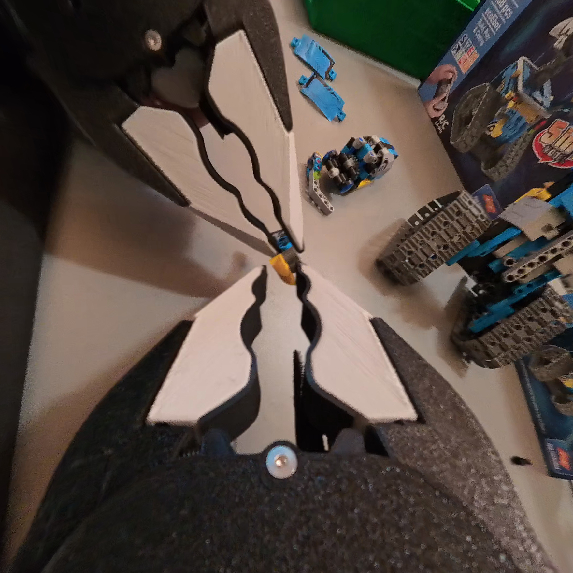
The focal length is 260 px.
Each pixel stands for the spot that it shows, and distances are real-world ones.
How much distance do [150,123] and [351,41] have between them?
0.461m

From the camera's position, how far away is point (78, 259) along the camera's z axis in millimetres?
165

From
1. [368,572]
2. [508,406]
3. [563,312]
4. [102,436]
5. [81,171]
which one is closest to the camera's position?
[368,572]

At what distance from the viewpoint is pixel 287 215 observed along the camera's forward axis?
145 millimetres

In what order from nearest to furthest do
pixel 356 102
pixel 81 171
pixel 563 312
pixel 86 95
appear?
pixel 86 95 < pixel 81 171 < pixel 563 312 < pixel 356 102

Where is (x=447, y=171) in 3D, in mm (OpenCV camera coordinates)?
(250, -177, 418)

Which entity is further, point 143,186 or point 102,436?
point 143,186

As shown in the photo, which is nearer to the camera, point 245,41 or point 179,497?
point 179,497

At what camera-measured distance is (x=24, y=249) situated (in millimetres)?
144

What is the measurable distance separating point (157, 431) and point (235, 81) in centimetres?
13.3

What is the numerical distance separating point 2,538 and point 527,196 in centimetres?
39.8

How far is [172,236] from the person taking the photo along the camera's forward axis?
0.644 ft

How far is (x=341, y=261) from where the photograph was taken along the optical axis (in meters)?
0.259

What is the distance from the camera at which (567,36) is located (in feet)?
0.985

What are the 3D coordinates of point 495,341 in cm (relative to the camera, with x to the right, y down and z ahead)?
(19.5, 5.3, 24.5)

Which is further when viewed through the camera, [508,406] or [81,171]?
[508,406]

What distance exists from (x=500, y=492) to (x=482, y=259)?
0.245 metres

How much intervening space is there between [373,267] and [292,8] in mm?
410

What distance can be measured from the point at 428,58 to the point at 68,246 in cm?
60.5

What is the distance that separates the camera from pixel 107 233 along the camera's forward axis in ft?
0.583

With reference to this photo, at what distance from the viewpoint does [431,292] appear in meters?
0.300

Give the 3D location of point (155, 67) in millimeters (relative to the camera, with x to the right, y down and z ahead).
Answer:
(-56, -93, 116)

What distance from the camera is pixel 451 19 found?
409 mm
